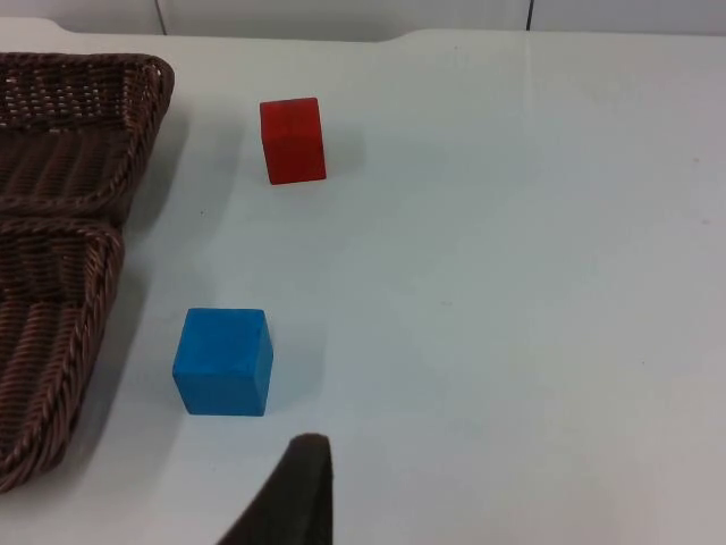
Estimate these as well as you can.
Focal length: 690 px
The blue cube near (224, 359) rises 4.8 cm from the work surface.
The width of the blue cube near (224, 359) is 6.0 cm.
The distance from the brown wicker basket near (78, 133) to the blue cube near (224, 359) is 32.0 cm.
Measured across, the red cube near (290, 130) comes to 4.6 cm.
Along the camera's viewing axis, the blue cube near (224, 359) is 41.1 cm out.
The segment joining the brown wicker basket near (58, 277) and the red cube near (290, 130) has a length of 20.6 cm.
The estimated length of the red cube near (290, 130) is 6.6 cm.
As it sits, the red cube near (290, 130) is 4.9 cm tall.
